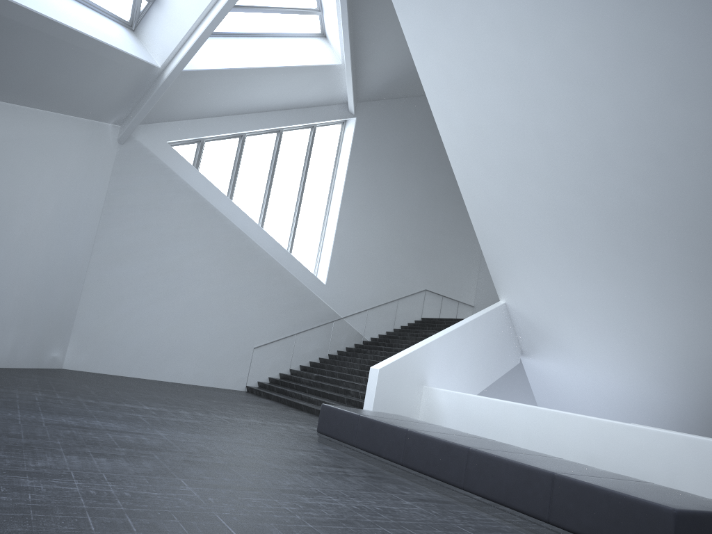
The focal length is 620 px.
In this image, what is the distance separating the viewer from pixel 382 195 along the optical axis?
22.1 meters

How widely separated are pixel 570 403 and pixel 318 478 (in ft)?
43.8

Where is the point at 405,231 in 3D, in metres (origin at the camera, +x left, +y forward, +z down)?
(-1.83, 23.00, -1.34)

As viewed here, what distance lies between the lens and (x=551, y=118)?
10.8m

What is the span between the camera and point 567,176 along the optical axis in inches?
451

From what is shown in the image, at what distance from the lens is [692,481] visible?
26.8ft

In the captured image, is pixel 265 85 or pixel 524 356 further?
pixel 524 356

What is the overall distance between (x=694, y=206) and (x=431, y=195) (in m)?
14.9

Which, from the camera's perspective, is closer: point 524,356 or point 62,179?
point 62,179

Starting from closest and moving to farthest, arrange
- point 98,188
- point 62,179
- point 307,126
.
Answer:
1. point 62,179
2. point 98,188
3. point 307,126

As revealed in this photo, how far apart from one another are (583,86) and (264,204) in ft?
37.1

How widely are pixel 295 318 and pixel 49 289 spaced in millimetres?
7756

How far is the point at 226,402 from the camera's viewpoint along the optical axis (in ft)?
43.0

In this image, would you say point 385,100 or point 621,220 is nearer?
point 621,220

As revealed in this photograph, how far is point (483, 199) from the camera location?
14.5m

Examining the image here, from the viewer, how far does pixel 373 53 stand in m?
18.4

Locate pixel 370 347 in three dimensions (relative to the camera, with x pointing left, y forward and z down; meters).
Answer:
(-0.49, 20.20, 2.63)

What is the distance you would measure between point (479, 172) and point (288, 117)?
24.6 feet

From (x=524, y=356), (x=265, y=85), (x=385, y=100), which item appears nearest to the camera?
(x=265, y=85)

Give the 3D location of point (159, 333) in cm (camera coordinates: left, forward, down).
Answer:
(511, 1604, 173)

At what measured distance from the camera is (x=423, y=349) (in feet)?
44.6

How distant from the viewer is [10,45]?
383 inches

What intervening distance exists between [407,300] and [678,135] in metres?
14.9
